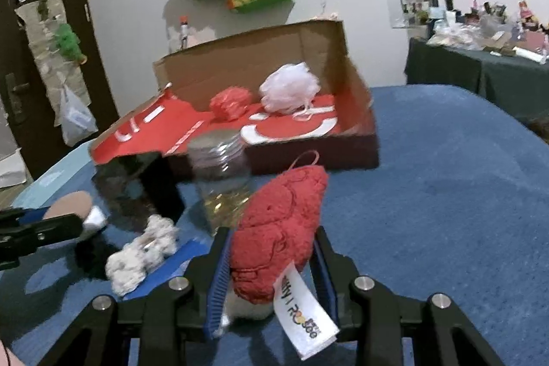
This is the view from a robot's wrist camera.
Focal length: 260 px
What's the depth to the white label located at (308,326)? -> 6.7cm
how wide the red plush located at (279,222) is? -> 3.2cm
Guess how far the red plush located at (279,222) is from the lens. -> 10.4cm
